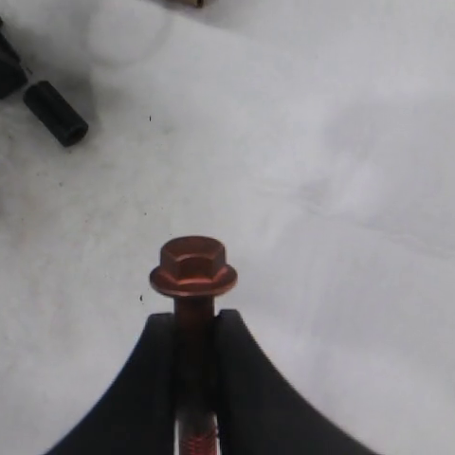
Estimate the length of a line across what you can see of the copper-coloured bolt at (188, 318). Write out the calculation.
True size ≈ 3.9 cm
Endpoints: (177, 413), (198, 237)
Apparent size = sqrt((198 - 177)^2 + (413 - 237)^2) = 177 px
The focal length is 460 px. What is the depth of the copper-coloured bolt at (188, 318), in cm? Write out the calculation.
Distance = focal length * true size / apparent size = 460 * 3.9 / 177 = 10.1 cm
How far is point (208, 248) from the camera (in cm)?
9.8
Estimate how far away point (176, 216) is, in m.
0.26
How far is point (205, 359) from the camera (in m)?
0.10
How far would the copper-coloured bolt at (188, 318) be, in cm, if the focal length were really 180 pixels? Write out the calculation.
Distance = focal length * true size / apparent size = 180 * 3.9 / 177 = 4.0 cm
